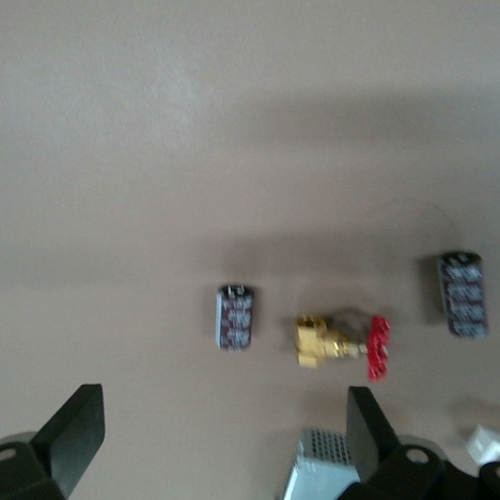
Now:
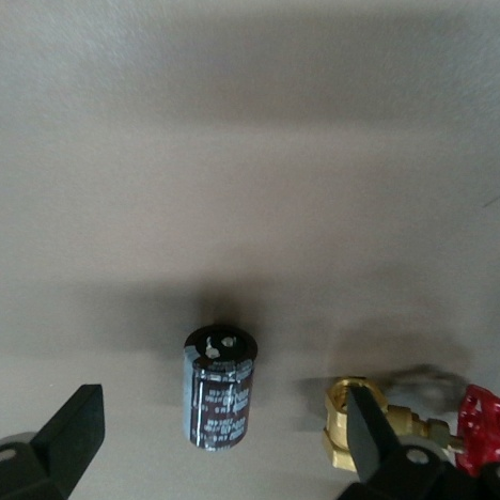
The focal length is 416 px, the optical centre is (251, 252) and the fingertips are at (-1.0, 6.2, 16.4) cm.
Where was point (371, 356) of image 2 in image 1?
[319, 301]
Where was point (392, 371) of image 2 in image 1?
[332, 310]
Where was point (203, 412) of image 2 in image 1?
[226, 326]
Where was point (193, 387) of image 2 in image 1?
[222, 311]
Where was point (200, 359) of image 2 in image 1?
[225, 297]
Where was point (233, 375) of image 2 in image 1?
[242, 305]
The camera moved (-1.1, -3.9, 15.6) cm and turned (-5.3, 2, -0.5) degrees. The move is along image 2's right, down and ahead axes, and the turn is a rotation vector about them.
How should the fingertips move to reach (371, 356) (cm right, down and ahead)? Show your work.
Same point in image 1: (319, 301)
Lens distortion: small
Corrected for the turn = (319, 301) rotated by (5.3, -2, 0.5) degrees = (304, 263)
Parallax in y = 263 − 356 = -93 px
Pixels from centre = 263 − 252 = 11 px
Depth = (focal length × move down − pixels from centre × move ahead) / parallax = (416 × (-3.9) − 11 × 15.6) / (-93) = (-1622.4 − 171.6) / (-93) = -1794 / (-93) = 19.3 cm
Right of the camera = (x − centre x) × depth / focal length = (371 − 251) × 19.3 / 416 = 5.6 cm
Down from the camera = (y − centre y) × depth / focal length = (356 − 252) × 19.3 / 416 = 4.8 cm
Offset = (right, down, depth) − fingertips = (5.6, 4.8, 19.3) − (-1.0, 6.2, 16.4) = (6.6, -1.4, 2.9) cm
Between the fingers? no
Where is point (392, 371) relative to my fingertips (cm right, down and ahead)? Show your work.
Same point in image 1: (332, 310)
Lens distortion: small
Corrected for the turn = (332, 310) rotated by (5.3, -2, 0.5) degrees = (316, 272)
Parallax in y = 272 − 371 = -99 px
Pixels from centre = 272 − 252 = 20 px
Depth = (focal length × move down − pixels from centre × move ahead) / parallax = (416 × (-3.9) − 20 × 15.6) / (-99) = (-1622.4 − 312) / (-99) = -1934.4 / (-99) = 19.5 cm
Right of the camera = (x − centre x) × depth / focal length = (392 − 251) × 19.5 / 416 = 6.6 cm
Down from the camera = (y − centre y) × depth / focal length = (371 − 252) × 19.5 / 416 = 5.6 cm
Offset = (right, down, depth) − fingertips = (6.6, 5.6, 19.5) − (-1.0, 6.2, 16.4) = (7.6, -0.6, 3.1) cm
Between the fingers? no
